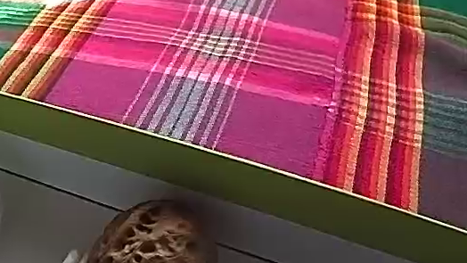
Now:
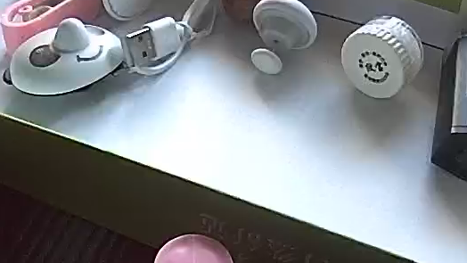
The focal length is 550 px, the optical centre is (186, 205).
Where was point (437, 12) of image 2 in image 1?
out of view
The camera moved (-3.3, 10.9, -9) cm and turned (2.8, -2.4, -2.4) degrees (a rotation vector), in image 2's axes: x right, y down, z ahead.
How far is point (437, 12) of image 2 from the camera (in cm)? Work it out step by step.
In image 1: out of view, so can't triangulate
Estimated depth ≈ 20.3 cm
